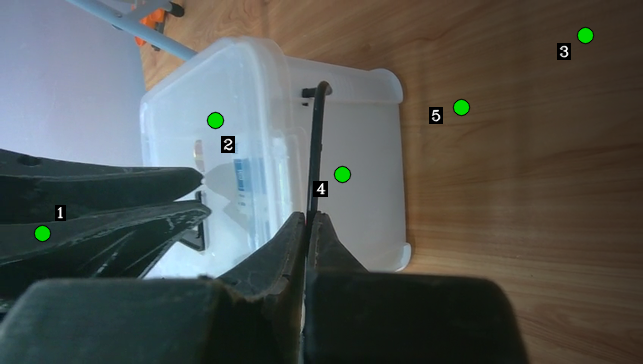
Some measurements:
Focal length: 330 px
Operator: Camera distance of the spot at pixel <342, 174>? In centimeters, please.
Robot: 19.3
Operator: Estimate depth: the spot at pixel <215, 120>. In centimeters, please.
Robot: 18.9
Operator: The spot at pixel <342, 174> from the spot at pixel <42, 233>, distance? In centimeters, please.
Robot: 14.7
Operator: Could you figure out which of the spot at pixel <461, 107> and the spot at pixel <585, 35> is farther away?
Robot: spot at pixel <461, 107>
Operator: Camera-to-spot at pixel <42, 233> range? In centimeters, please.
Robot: 14.1
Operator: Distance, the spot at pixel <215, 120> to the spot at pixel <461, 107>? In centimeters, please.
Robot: 15.2
